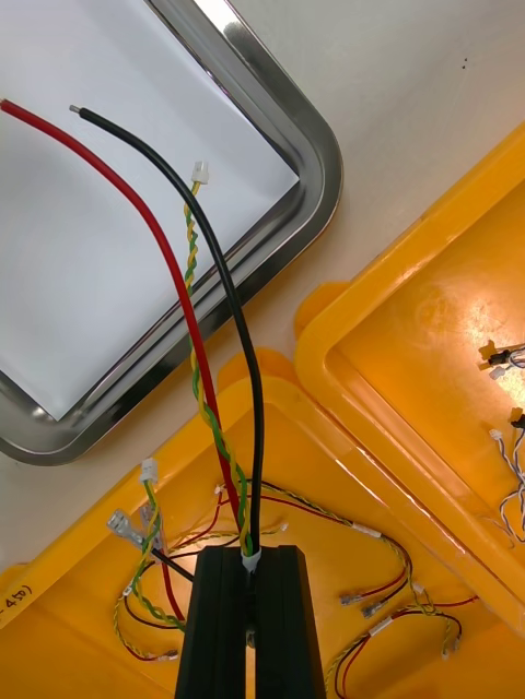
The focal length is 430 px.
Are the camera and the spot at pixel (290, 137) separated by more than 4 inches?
yes
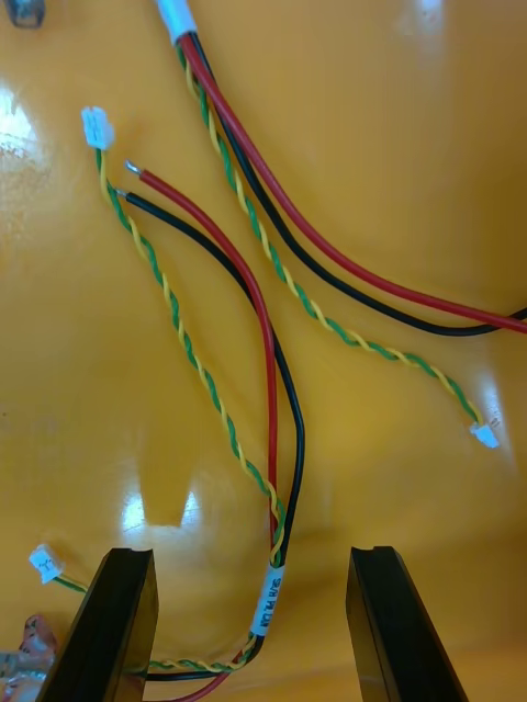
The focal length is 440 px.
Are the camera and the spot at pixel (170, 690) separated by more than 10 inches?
no
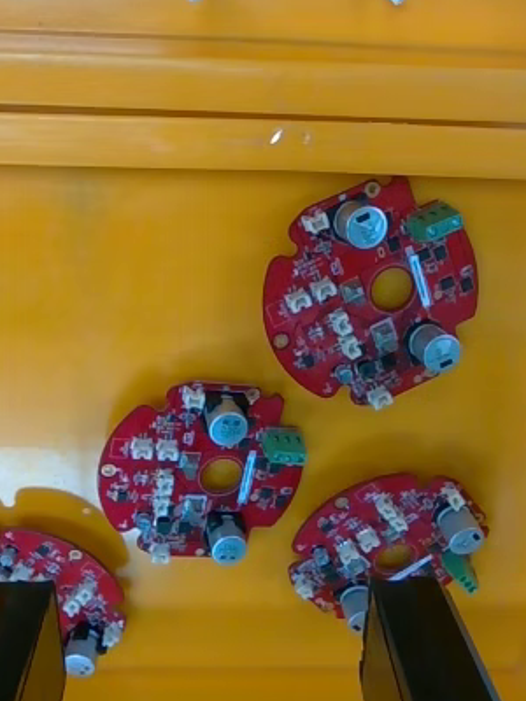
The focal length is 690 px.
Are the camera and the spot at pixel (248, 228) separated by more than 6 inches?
yes
